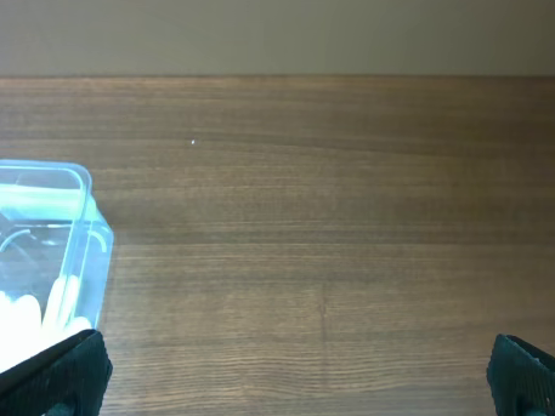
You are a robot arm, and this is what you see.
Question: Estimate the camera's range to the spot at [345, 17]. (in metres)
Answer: 0.449

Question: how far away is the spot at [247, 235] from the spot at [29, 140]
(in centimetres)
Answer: 27.6

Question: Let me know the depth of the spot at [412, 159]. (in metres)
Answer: 0.473

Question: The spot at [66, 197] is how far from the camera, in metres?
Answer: 0.364

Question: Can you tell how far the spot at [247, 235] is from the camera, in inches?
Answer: 16.4

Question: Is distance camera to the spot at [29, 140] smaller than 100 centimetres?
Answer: yes

